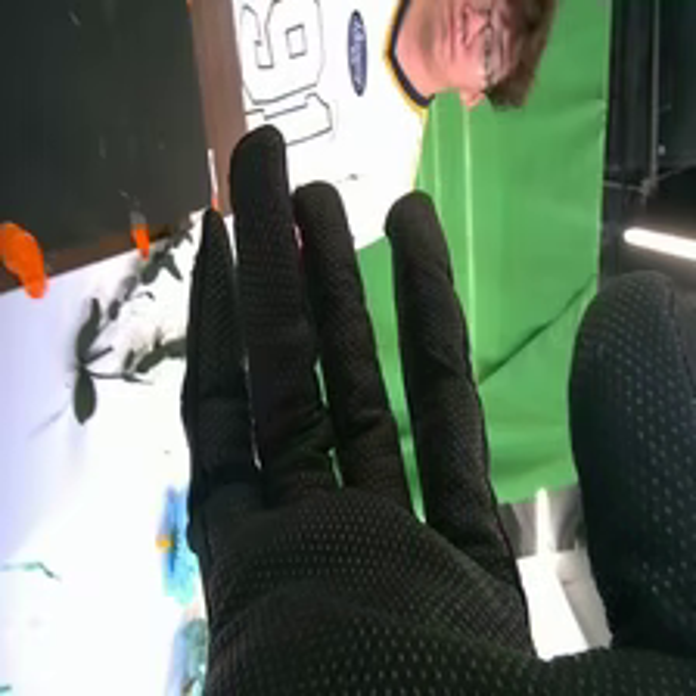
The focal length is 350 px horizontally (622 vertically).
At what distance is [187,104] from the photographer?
1.019ft

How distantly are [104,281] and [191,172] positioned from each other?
123mm

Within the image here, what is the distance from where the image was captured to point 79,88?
0.194 metres

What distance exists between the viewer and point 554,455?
4.722ft

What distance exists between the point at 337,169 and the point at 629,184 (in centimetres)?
241.8

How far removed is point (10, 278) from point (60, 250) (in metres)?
0.026

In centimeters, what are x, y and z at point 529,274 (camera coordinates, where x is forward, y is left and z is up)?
(141.0, -71.9, 16.0)

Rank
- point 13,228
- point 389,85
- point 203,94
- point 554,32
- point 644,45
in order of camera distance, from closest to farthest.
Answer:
point 13,228
point 203,94
point 389,85
point 554,32
point 644,45

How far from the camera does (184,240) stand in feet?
0.946

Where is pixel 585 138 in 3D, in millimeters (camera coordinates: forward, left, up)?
(1342, -904, 450)

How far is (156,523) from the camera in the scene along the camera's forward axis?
0.233 metres

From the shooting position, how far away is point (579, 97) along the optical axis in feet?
4.340

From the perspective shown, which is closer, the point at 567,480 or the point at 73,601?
the point at 73,601

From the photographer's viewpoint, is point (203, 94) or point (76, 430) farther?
point (203, 94)

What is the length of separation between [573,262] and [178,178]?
1.517 m

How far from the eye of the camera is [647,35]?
213.3 centimetres

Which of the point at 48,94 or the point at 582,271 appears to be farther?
the point at 582,271

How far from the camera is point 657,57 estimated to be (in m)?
2.130

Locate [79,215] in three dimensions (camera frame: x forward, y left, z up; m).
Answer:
(0.187, 0.147, 0.039)

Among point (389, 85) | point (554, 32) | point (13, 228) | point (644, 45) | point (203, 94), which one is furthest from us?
point (644, 45)

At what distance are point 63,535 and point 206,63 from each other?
0.947 feet

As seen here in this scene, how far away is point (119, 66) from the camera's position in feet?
0.739

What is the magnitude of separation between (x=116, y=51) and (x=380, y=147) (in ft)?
2.280
